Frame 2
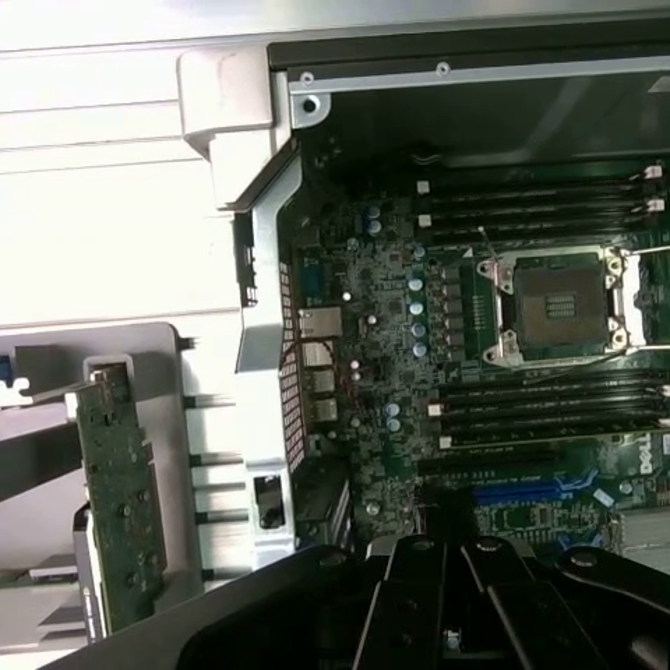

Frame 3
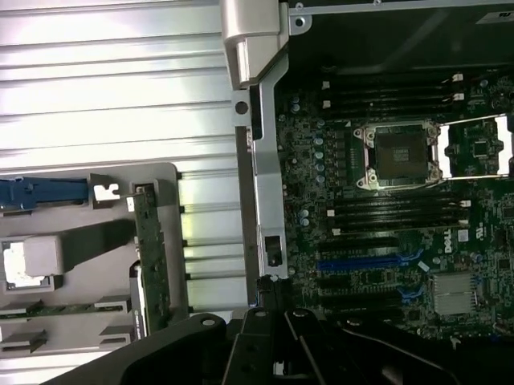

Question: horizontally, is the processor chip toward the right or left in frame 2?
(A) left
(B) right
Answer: (B)

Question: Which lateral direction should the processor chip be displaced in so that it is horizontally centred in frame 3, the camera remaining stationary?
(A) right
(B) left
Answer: (B)

